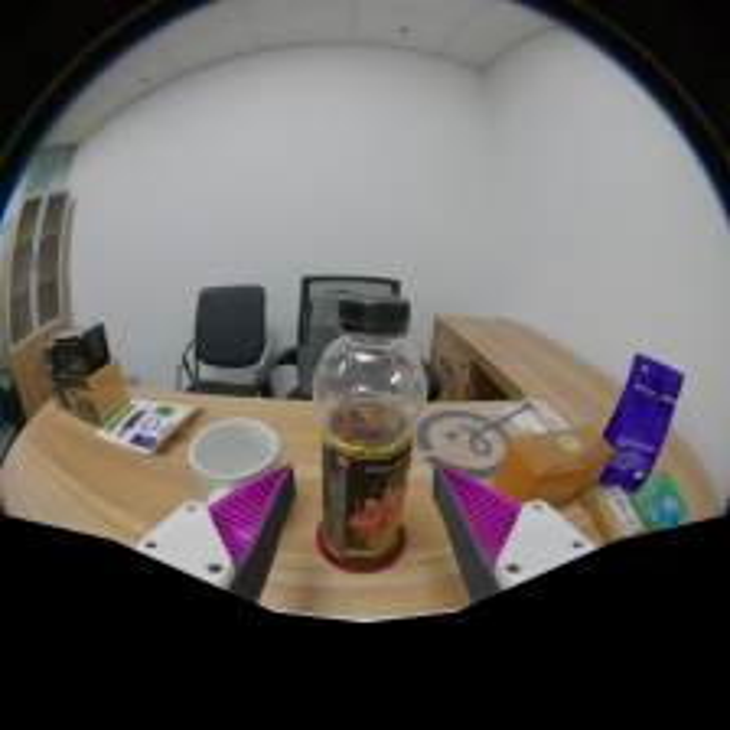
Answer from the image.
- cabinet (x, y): (523, 366)
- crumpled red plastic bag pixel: no crumpled red plastic bag in view
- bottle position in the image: (369, 448)
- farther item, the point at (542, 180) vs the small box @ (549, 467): the point at (542, 180)
